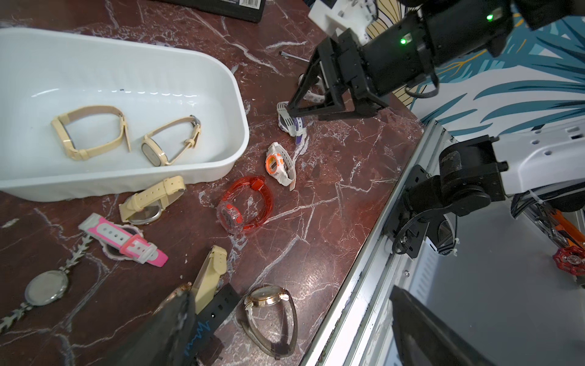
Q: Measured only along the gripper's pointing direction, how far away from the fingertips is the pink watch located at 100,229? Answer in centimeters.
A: 9 cm ahead.
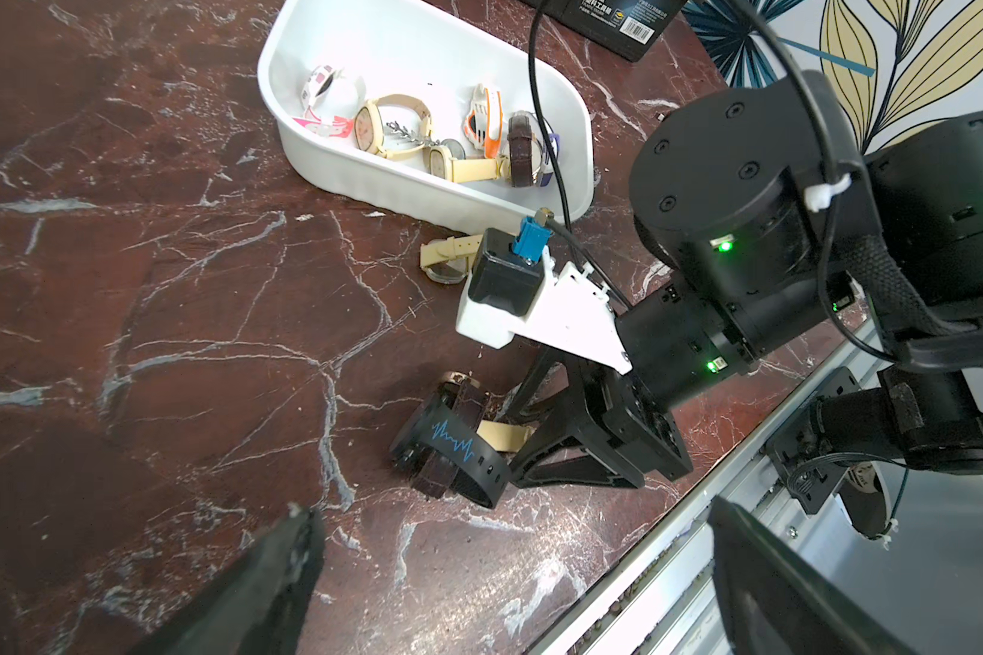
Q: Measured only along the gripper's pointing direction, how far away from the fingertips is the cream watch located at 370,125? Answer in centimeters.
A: 26 cm ahead.
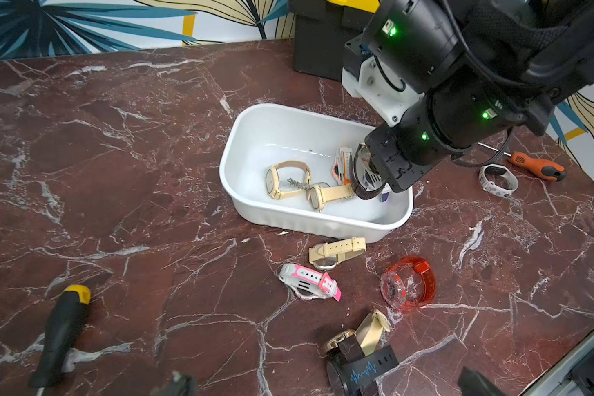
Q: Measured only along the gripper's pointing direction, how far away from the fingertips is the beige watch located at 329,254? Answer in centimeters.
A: 23 cm ahead.
